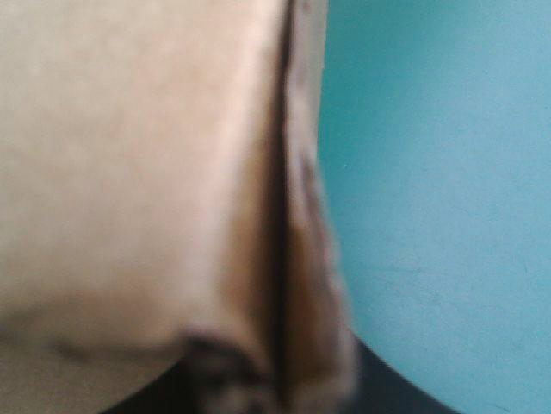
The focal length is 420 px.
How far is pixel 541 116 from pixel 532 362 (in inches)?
5.16

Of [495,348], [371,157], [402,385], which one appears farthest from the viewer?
[371,157]

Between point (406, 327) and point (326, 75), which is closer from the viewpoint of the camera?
point (406, 327)

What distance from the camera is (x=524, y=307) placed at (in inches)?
7.93

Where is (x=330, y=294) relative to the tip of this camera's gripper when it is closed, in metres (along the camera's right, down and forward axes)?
(0.027, 0.023, 0.097)

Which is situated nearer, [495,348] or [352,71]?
[495,348]

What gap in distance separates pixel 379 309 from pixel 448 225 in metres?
0.057

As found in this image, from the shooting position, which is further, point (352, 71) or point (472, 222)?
point (352, 71)

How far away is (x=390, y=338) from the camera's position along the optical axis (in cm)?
20.6

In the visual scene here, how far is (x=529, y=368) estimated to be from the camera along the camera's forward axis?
191mm

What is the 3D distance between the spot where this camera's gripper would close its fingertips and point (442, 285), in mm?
122

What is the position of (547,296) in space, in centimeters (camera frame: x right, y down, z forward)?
(12.8, 5.1, 20.2)

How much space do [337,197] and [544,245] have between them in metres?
0.104

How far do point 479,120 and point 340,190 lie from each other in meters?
0.089

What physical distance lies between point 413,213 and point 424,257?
0.080ft

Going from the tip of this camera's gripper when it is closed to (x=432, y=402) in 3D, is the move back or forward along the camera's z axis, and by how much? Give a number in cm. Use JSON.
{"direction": "back", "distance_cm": 6.0}

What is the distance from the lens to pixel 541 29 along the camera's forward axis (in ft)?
0.859

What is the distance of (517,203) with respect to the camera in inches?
8.74

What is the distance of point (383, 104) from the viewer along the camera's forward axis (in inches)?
10.27

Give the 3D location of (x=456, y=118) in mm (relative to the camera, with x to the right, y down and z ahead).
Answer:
(105, -40, 248)

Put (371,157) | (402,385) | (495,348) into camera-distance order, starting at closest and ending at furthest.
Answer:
(402,385) → (495,348) → (371,157)

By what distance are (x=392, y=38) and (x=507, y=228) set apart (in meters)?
0.140

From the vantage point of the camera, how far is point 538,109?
24.1 cm

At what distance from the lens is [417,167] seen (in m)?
0.240

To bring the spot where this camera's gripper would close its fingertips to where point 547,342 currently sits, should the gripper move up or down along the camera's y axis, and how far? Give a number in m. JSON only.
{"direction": "down", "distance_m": 0.038}

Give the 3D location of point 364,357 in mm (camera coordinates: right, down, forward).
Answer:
(16, 31, 79)

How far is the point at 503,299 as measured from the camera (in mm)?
204
